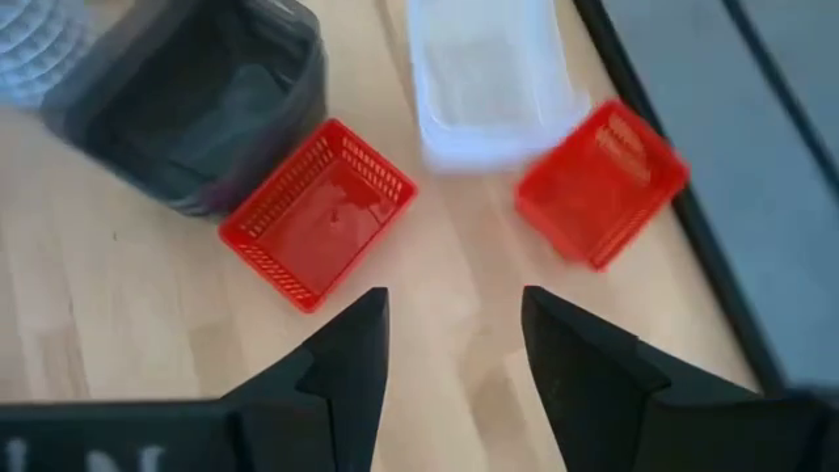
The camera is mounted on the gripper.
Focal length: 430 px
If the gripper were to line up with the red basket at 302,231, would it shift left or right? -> left
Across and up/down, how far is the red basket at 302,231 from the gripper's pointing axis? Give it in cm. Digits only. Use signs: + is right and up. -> (-13.2, -9.7)
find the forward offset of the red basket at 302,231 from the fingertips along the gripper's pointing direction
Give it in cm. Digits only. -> 32.3
